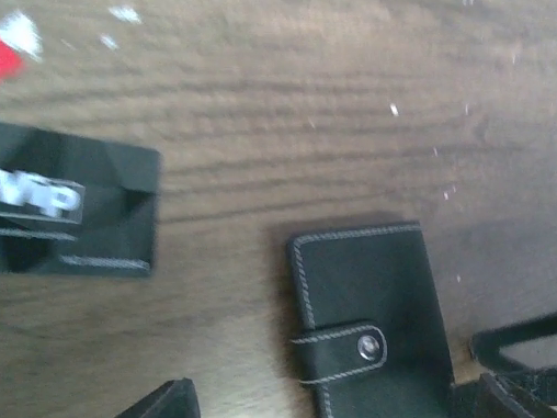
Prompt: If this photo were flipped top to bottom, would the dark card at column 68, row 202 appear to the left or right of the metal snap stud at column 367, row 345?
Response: Left

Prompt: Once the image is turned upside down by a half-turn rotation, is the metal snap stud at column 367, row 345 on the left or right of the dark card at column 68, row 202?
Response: Left

